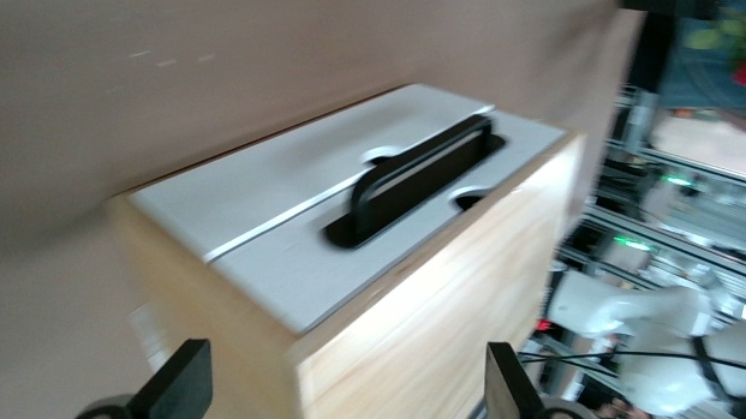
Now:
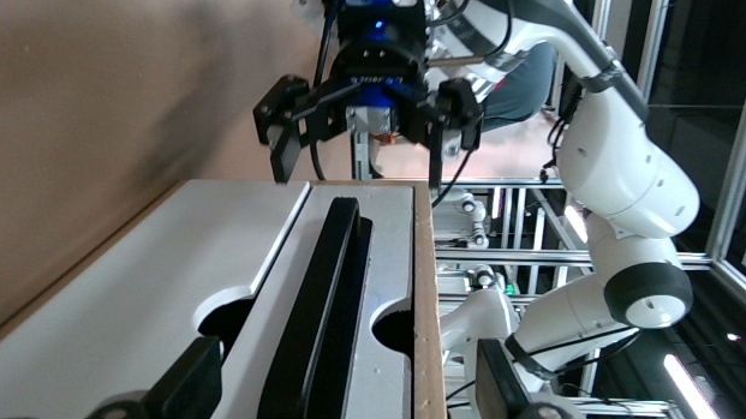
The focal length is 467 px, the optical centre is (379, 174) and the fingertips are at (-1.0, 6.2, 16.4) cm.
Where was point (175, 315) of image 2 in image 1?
[354, 150]
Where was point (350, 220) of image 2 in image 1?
[472, 127]
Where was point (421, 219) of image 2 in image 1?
[549, 153]
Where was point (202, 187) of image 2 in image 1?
[418, 89]
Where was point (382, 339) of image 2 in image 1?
[456, 203]
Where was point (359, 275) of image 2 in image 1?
[467, 166]
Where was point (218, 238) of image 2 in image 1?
[404, 121]
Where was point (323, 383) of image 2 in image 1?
[392, 203]
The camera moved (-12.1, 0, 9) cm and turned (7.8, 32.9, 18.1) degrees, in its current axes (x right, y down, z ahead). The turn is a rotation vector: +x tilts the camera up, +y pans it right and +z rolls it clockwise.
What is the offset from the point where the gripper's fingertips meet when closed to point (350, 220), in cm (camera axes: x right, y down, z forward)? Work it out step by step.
Match in image 1: (472, 127)
Lens distortion: small
Corrected for the turn = (472, 127) rotated by (-7.8, -32.9, -18.1) degrees = (188, 207)
Shift in x = 188 - 350 = -162 px
Pixels from centre = 188 - 379 = -191 px
Depth = (focal length * move right - pixels from centre * move ahead) / shift = (467 * (-12.1) - (-191) * 9) / (-162) = (-5650.7 - (-1719)) / (-162) = -3931.7 / (-162) = 24.3 cm
Right of the camera = (x - centre x) * depth / focal length = (350 - 379) * 24.3 / 467 = -1.5 cm
Down from the camera = (y - centre y) * depth / focal length = (220 - 174) * 24.3 / 467 = 2.4 cm
Offset = (right, down, depth) - fingertips = (-1.5, 2.4, 24.3) - (-1.0, 6.2, 16.4) = (-0.5, -3.8, 7.9) cm
Between the fingers? no
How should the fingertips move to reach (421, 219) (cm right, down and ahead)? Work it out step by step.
Match in image 1: (549, 153)
Lens distortion: small
Corrected for the turn = (549, 153) rotated by (-7.8, -32.9, -18.1) degrees = (272, 209)
Shift in x = 272 - 421 = -149 px
Pixels from centre = 272 - 379 = -107 px
Depth = (focal length * move right - pixels from centre * move ahead) / shift = (467 * (-12.1) - (-107) * 9) / (-149) = (-5650.7 - (-963)) / (-149) = -4687.7 / (-149) = 31.5 cm
Right of the camera = (x - centre x) * depth / focal length = (421 - 379) * 31.5 / 467 = 2.8 cm
Down from the camera = (y - centre y) * depth / focal length = (219 - 174) * 31.5 / 467 = 3.0 cm
Offset = (right, down, depth) - fingertips = (2.8, 3.0, 31.5) - (-1.0, 6.2, 16.4) = (3.8, -3.2, 15.1) cm
Between the fingers? no
